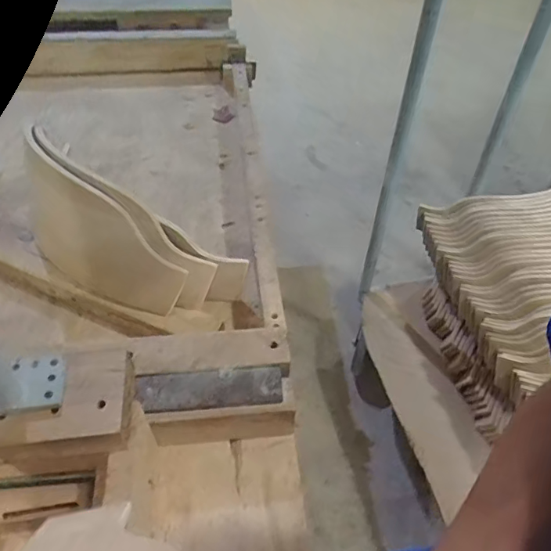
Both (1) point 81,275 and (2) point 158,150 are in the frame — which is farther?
(2) point 158,150

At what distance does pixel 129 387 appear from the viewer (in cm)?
57.5

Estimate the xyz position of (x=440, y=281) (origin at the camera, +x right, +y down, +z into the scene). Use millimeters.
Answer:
(467, 17, 1447)

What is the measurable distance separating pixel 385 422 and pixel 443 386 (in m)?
0.331

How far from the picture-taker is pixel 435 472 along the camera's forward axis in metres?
1.316

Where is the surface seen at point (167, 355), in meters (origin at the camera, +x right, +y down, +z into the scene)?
(-0.145, 0.108, 0.690)

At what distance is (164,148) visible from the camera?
114.2cm

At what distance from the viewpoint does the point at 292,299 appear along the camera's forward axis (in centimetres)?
193.5

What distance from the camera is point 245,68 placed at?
1337 mm

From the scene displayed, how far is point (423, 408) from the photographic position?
1.386m

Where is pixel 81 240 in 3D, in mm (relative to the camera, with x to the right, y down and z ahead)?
(-286, -51, 754)

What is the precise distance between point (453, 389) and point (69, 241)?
104.3cm

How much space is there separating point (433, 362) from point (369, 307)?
0.241 m

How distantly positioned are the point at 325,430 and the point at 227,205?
86.9cm

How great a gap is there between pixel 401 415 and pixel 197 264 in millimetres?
865

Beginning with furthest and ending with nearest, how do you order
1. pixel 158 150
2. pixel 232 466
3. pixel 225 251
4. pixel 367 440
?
pixel 367 440
pixel 158 150
pixel 225 251
pixel 232 466

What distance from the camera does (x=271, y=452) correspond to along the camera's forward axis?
68.9 cm

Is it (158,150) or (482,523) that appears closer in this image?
(482,523)

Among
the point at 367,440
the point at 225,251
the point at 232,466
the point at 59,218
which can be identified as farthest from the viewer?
the point at 367,440

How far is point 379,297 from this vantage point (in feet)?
5.175

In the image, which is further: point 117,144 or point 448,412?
point 448,412

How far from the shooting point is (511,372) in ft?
3.830

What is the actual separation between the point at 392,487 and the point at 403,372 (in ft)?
1.167
